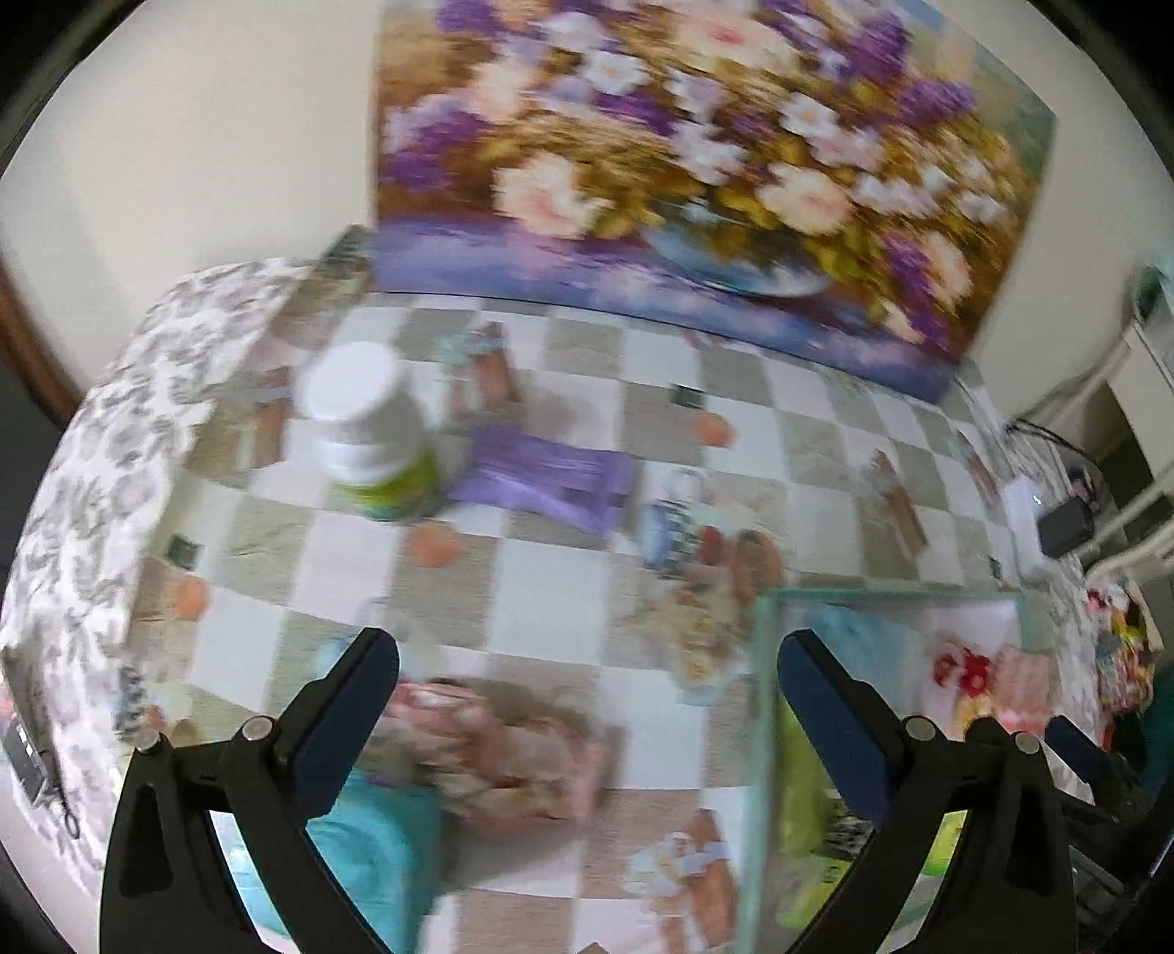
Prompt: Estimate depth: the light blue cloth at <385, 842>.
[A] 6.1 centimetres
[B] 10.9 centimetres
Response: B

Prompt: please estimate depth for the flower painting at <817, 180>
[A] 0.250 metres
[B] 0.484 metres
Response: A

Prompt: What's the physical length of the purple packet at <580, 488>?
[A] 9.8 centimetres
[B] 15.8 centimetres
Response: A

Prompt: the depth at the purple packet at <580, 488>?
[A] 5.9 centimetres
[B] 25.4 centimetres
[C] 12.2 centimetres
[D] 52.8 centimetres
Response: B

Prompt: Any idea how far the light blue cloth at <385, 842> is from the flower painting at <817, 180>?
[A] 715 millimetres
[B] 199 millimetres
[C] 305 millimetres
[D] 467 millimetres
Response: D

